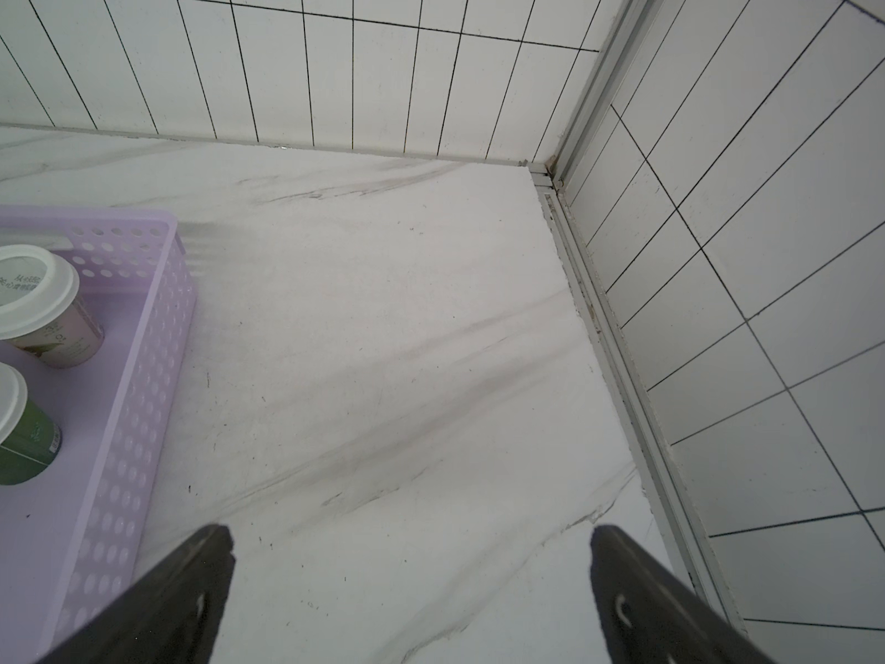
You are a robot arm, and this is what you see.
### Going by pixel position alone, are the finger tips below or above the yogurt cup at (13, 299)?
below

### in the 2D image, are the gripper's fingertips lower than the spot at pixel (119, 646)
no

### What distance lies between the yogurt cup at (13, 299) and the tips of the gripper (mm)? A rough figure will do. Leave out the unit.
342

